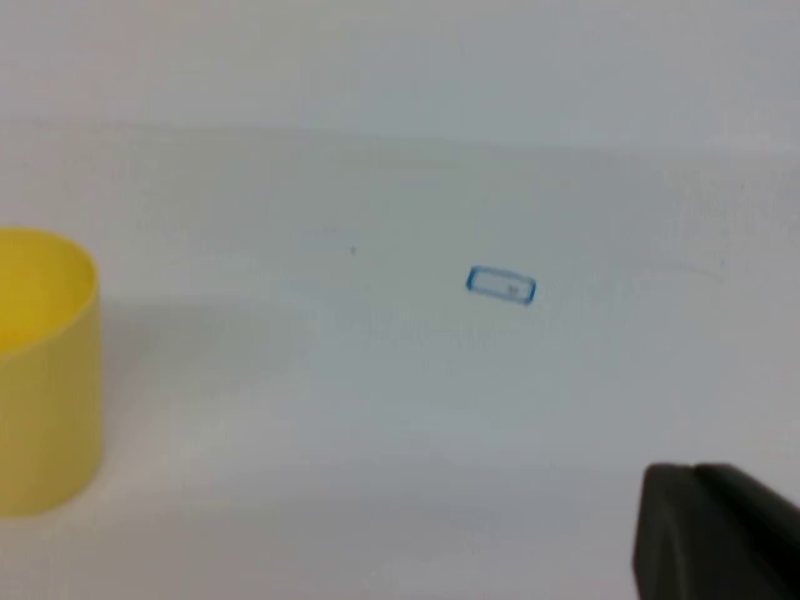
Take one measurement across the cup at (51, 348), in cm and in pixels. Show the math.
Real span ≈ 10.5 cm
Edge pixels: (51, 234), (51, 508)
Span in pixels = 508 − 234 = 274 px
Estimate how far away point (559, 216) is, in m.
0.506
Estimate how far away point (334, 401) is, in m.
0.353
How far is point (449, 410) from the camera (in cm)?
35.6
